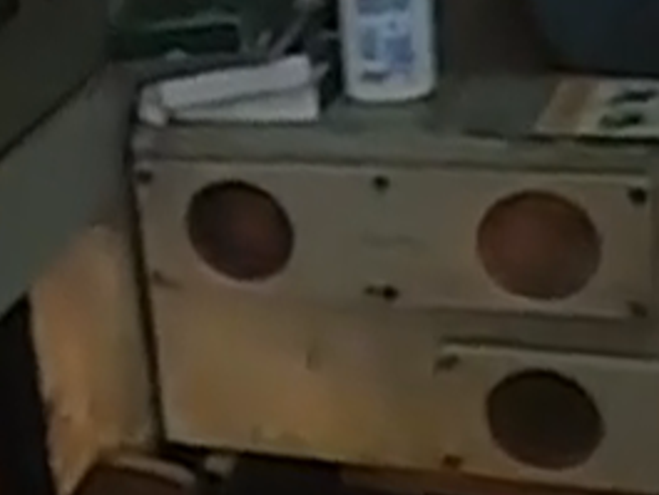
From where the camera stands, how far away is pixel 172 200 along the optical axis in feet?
2.966

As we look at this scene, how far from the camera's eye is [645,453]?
0.896 metres

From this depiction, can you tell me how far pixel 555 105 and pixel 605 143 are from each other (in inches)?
1.46

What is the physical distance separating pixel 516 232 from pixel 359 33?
12.4 cm

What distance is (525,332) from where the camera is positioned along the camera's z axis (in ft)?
2.931

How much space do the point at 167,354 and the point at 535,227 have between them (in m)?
0.199

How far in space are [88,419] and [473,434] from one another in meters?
0.189

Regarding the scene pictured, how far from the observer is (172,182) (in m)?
0.900

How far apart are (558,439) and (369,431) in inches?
3.80

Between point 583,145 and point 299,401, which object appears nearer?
point 583,145

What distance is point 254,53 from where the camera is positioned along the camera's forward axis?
884mm

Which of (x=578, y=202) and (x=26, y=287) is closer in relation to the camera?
(x=578, y=202)

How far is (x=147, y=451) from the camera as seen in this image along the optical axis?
37.70 inches

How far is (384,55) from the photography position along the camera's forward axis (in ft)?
2.969

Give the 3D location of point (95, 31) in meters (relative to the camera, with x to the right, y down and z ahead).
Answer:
(-0.084, -0.078, 0.702)

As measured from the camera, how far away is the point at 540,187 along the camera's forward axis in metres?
0.851

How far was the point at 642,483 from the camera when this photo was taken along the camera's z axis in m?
0.906

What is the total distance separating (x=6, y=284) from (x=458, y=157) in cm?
22.5

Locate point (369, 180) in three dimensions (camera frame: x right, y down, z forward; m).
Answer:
(0.017, -0.030, 0.876)

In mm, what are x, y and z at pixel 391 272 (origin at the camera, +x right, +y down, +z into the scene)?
(28, 11, 895)

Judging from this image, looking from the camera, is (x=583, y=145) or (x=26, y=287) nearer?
(x=583, y=145)
